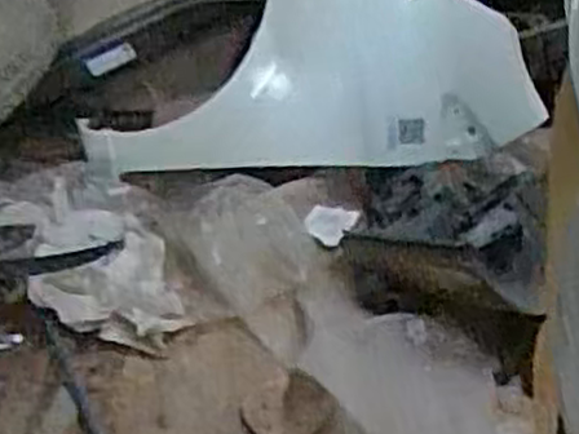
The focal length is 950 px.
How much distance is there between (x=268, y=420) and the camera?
4.187ft

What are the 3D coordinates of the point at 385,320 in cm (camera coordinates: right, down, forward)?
(14.0, 15.0, 138.2)

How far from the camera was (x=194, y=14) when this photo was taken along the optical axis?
191.4cm

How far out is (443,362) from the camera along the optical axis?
4.366ft

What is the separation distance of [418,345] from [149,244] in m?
0.480

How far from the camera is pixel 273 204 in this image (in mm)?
1659

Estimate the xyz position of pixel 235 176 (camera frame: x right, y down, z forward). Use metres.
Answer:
(-0.096, -0.075, 1.736)

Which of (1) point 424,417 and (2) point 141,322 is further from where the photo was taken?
(2) point 141,322

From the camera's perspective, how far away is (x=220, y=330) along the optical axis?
4.672 ft

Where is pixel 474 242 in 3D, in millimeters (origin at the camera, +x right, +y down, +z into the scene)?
(265, 36, 1348)

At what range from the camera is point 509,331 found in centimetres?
133.5

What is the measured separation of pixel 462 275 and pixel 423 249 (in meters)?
0.074

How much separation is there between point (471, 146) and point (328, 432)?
2.221ft

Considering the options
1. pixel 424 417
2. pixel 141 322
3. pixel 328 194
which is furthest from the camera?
pixel 328 194

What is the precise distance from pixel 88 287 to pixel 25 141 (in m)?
0.745

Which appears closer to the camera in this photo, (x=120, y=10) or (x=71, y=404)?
(x=71, y=404)

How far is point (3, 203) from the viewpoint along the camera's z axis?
1.749 m

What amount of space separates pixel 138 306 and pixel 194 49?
72.0cm

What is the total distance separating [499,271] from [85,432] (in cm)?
59.0

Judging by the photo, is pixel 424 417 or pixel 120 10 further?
pixel 120 10

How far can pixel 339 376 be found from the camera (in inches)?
52.58

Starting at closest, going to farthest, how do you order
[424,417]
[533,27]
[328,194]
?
[424,417], [328,194], [533,27]

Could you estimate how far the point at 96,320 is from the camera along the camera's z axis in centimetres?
141.4
